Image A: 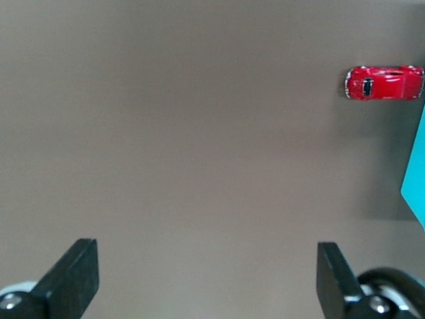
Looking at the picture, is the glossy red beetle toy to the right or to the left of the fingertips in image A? right
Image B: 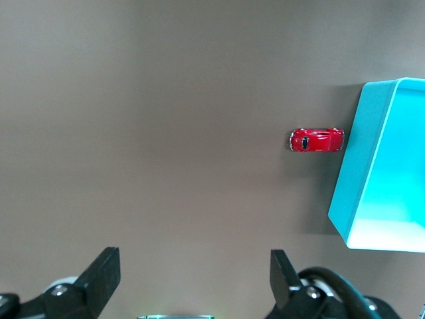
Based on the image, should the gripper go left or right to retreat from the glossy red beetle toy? left
